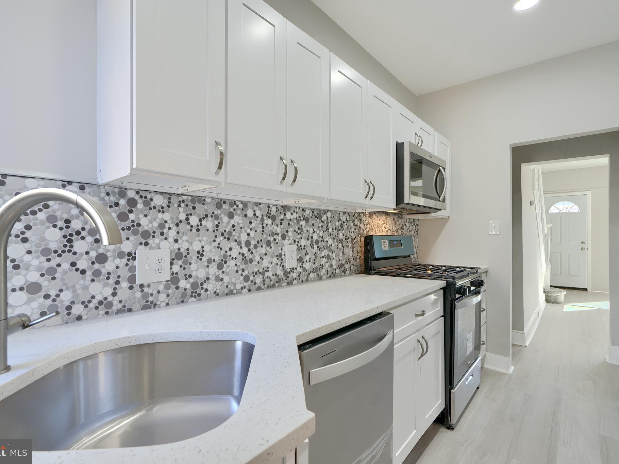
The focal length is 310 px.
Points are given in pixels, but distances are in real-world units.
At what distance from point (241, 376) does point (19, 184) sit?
89 cm

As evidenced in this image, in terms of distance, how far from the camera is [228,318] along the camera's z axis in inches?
40.8

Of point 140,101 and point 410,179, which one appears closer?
point 140,101

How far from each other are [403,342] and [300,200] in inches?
33.7

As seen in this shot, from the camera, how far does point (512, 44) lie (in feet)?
7.71

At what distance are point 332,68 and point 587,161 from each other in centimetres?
616

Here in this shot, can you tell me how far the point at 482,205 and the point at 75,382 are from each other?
10.1 feet

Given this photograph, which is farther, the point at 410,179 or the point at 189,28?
the point at 410,179

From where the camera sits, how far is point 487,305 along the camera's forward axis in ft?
9.10

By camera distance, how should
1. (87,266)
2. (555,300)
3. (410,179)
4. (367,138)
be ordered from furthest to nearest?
(555,300) → (410,179) → (367,138) → (87,266)

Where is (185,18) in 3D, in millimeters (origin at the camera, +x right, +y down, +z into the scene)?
(-398, -686, 972)

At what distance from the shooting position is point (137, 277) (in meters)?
1.14

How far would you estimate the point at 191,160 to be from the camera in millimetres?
994

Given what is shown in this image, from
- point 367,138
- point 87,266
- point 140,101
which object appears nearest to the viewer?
point 140,101

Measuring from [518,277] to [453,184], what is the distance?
1265 millimetres

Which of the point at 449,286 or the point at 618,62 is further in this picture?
the point at 618,62

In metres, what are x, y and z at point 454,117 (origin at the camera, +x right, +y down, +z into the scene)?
(1.42, -1.12, 3.02)

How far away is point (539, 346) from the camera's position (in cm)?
325

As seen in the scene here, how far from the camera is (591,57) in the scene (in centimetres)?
240

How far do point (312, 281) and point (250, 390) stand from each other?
1366mm

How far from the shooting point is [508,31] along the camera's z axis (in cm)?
219

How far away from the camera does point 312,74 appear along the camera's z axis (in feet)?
4.80

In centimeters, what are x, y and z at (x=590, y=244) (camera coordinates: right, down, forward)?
(545, 25, 602)
